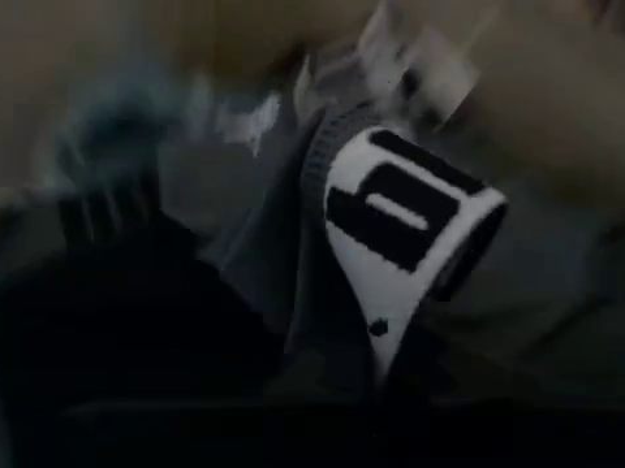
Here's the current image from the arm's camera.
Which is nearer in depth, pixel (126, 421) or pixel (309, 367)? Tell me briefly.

It's pixel (126, 421).

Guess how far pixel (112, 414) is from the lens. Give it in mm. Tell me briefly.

Looks like 36mm.

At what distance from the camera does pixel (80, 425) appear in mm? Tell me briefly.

Looks like 37mm.

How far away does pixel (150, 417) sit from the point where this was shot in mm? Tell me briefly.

36mm or so.

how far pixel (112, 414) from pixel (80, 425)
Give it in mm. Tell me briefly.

I'd say 4mm.

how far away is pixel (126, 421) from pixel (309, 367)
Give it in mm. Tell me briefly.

Somewhere around 35mm.

